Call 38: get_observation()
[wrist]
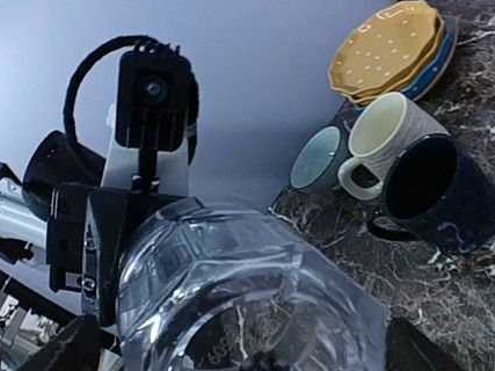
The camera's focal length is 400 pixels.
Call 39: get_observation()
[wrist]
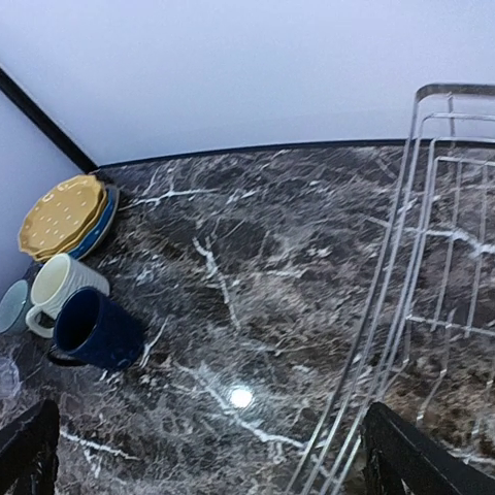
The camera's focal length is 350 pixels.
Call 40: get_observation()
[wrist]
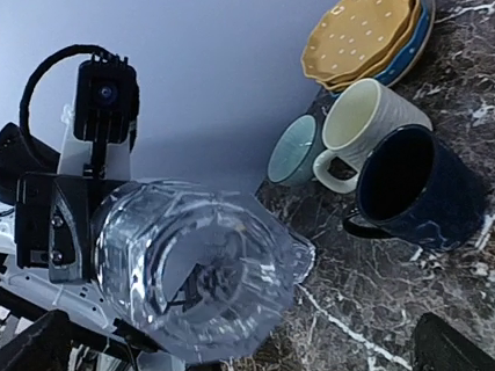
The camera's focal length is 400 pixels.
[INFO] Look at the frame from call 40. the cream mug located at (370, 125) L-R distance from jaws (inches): 4.9 right
